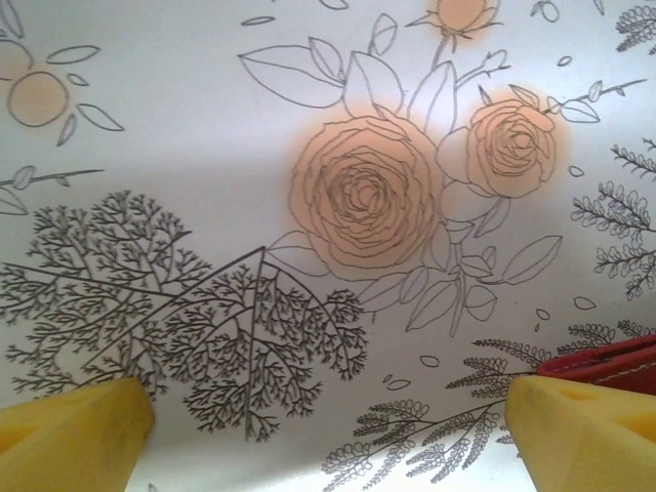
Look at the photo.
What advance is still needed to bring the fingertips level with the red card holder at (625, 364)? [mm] 11 millimeters
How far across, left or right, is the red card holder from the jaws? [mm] Right by 75 millimeters
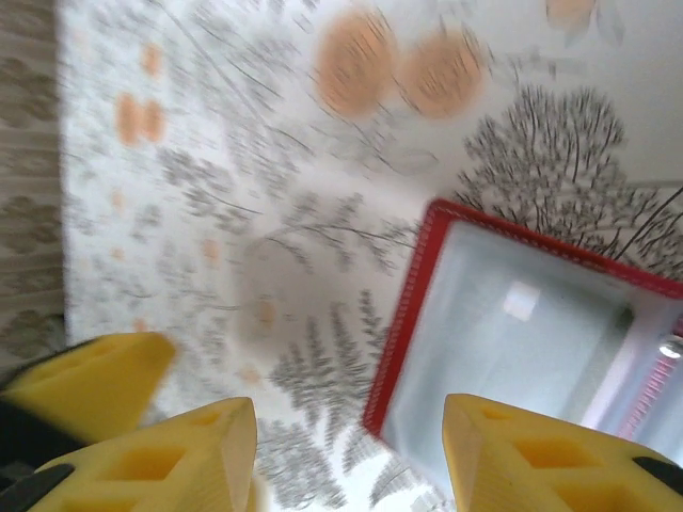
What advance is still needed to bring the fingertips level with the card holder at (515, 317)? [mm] 40 millimeters
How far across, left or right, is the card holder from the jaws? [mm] Right by 53 millimeters
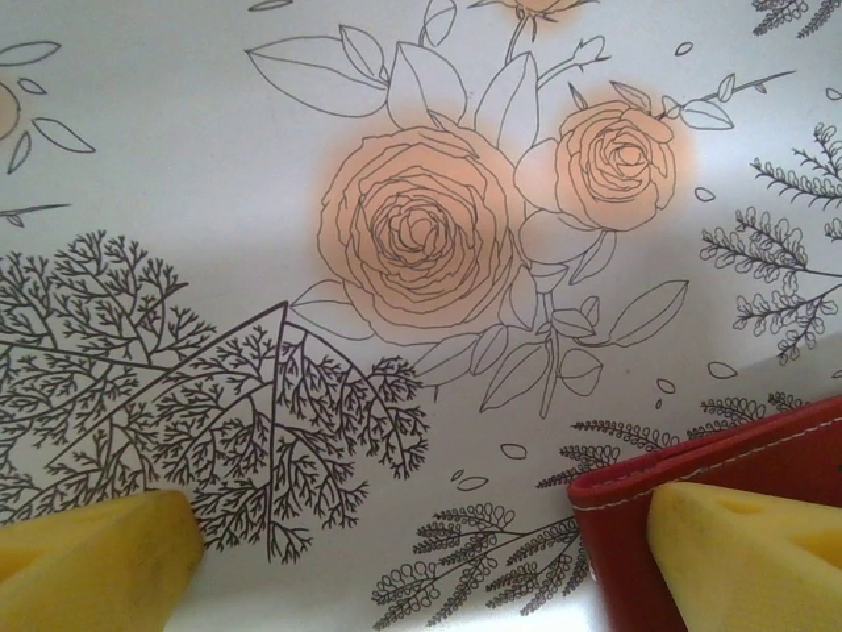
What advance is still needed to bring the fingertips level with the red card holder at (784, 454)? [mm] 5 millimeters
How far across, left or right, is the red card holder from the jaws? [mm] Right by 66 millimeters
